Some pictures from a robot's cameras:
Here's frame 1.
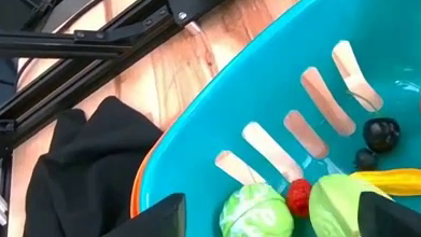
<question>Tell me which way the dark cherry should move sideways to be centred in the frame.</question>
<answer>left</answer>
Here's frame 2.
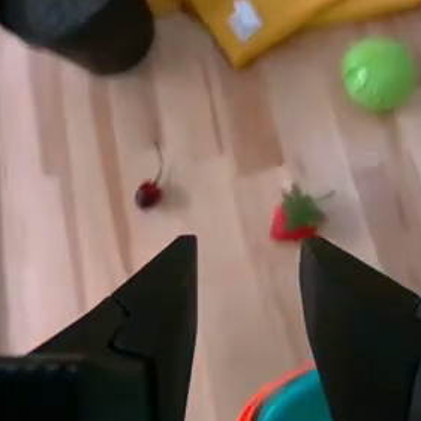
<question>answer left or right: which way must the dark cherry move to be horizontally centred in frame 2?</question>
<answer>right</answer>
